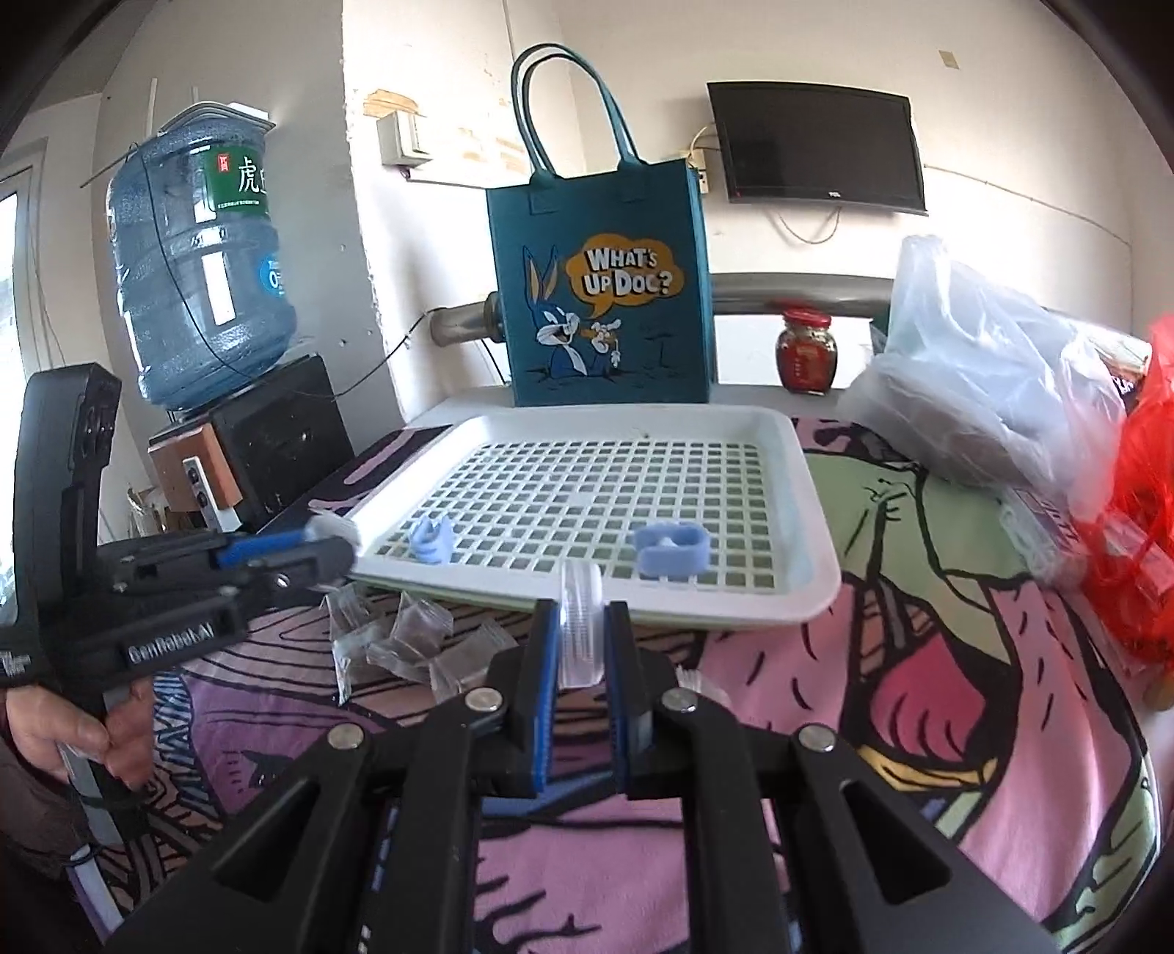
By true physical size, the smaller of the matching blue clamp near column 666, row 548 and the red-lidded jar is the matching blue clamp.
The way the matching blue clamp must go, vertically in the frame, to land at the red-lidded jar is up.
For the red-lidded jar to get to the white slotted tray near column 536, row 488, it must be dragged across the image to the left.
